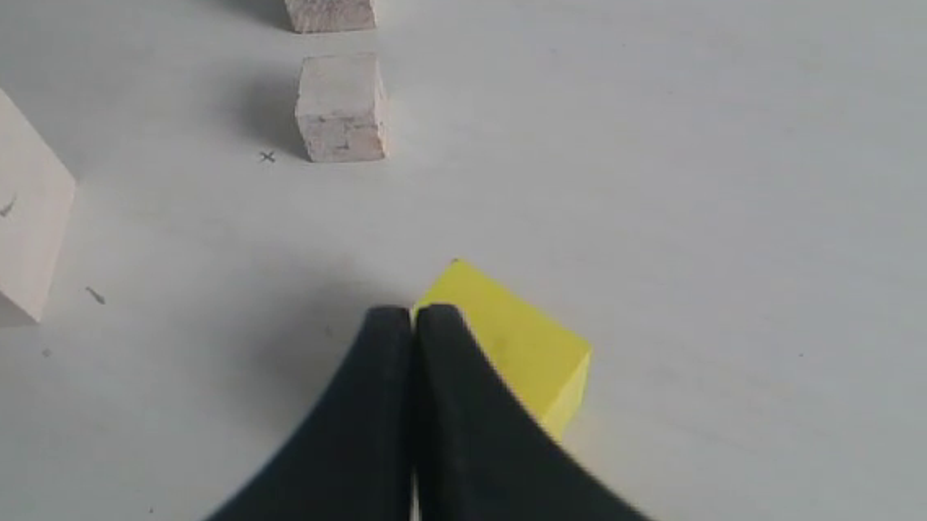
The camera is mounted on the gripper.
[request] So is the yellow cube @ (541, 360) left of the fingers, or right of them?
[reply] right
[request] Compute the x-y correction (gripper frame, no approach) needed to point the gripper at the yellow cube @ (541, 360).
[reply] right by 4.8 cm, down by 9.4 cm
